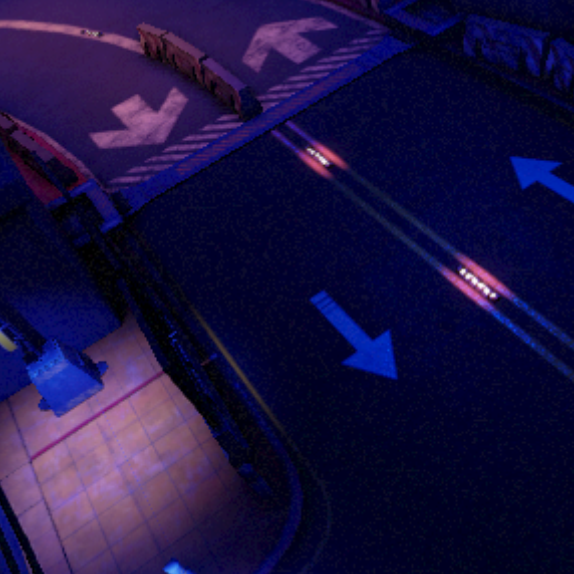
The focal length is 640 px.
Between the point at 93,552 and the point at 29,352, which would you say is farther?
the point at 29,352

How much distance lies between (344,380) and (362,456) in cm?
170

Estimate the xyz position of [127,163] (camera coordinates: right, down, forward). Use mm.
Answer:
(-4261, -3293, 19589)

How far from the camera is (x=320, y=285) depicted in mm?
13810

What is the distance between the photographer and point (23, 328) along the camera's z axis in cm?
1366

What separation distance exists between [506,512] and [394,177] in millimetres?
8744

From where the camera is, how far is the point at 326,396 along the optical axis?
465 inches

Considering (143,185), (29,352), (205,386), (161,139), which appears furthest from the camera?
(161,139)

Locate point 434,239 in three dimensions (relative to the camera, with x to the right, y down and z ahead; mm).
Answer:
(3213, -961, 13626)

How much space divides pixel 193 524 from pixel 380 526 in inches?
125

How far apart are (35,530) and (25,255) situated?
4.98m

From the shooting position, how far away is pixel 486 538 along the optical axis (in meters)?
8.98

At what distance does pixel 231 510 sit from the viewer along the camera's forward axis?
10.6m

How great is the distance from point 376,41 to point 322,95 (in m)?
2.90

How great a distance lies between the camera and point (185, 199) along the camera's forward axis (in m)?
17.5

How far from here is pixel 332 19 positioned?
21.7 m

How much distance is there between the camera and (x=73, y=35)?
1062 inches

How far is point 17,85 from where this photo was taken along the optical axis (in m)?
25.4

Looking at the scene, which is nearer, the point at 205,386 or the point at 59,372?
the point at 205,386

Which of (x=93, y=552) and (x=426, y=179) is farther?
(x=426, y=179)

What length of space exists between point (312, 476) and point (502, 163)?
8.47 m

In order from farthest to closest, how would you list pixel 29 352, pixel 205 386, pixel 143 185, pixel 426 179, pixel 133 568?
pixel 143 185, pixel 426 179, pixel 29 352, pixel 205 386, pixel 133 568

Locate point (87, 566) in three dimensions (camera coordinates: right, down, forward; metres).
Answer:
(-3.26, 4.71, 10.87)
